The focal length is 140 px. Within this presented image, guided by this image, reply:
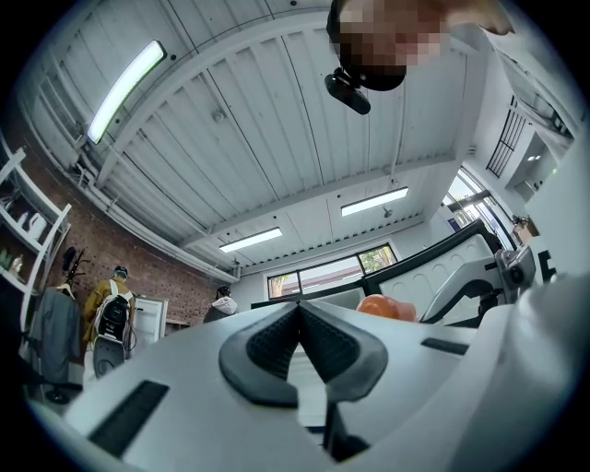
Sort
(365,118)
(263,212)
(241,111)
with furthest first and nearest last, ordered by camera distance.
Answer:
(263,212)
(365,118)
(241,111)

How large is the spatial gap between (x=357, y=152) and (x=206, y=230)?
2.81 metres

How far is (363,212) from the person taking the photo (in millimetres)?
2762

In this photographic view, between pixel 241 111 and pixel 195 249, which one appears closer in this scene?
pixel 241 111

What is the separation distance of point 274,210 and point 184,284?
245.3cm

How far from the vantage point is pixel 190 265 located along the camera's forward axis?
2.60 m

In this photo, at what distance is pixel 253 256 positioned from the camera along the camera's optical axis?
3493mm

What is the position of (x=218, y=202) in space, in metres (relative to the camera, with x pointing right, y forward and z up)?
(-1.192, 1.965, 0.503)

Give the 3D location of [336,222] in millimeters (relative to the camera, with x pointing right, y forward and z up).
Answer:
(841, 2888, 261)

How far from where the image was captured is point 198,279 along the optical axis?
9.021 feet

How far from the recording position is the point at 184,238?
2448 mm

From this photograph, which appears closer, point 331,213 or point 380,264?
point 331,213

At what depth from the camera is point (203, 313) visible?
2519 mm

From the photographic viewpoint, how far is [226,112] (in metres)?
1.05

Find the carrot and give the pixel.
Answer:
(387,307)

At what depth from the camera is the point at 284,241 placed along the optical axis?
124.77 inches

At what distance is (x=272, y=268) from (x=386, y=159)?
11.828 feet

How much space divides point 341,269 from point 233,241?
269.5 cm
